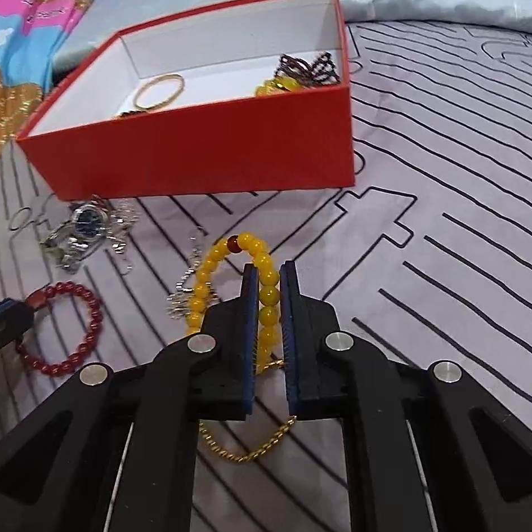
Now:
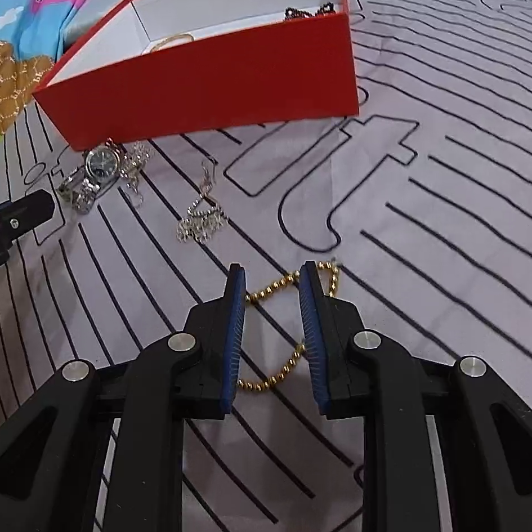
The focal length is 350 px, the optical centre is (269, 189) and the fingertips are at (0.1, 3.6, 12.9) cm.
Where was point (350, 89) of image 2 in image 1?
[347, 161]
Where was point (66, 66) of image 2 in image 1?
[51, 111]
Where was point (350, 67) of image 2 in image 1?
[347, 138]
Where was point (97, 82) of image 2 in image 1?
[82, 138]
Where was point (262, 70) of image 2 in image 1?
[256, 140]
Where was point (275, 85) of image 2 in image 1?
[269, 156]
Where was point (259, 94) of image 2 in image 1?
[252, 159]
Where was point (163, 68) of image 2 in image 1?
[151, 130]
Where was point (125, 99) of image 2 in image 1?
[112, 158]
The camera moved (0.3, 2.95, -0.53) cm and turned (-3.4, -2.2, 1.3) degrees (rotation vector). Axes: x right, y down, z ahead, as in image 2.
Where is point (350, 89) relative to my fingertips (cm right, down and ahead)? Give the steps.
Match in image 1: (347, 161)
Lens distortion: too large to triangulate
Depth by eye ≈ 18.5 cm
Right of the camera ≈ 4.5 cm
Down from the camera ≈ -5.5 cm
Offset = (right, down, depth) - fingertips = (4.5, -5.5, 18.5) - (0.1, 3.6, 12.9) = (4.4, -9.1, 5.6) cm
Between the fingers? no
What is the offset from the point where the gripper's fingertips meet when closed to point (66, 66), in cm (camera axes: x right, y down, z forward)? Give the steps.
Match in image 1: (51, 111)
Lens distortion: too large to triangulate
Depth by eye ≈ 24.5 cm
Right of the camera ≈ -17.1 cm
Down from the camera ≈ -10.4 cm
Offset = (right, down, depth) - fingertips = (-17.1, -10.4, 24.5) - (0.1, 3.6, 12.9) = (-17.2, -14.0, 11.6) cm
Between the fingers? no
